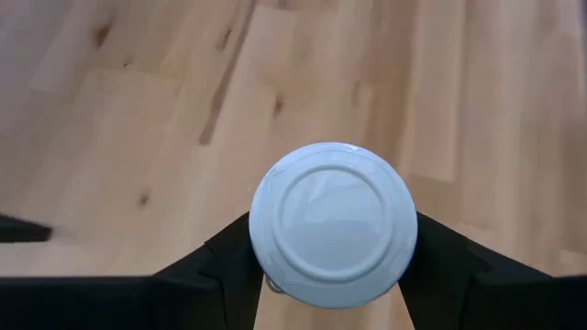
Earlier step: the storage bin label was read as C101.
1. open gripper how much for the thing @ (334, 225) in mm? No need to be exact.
44 mm
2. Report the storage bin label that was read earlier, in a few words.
C101
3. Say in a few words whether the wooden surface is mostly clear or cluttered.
Mostly clear
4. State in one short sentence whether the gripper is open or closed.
The gripper is closed on a white object.
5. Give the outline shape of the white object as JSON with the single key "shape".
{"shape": "circle"}
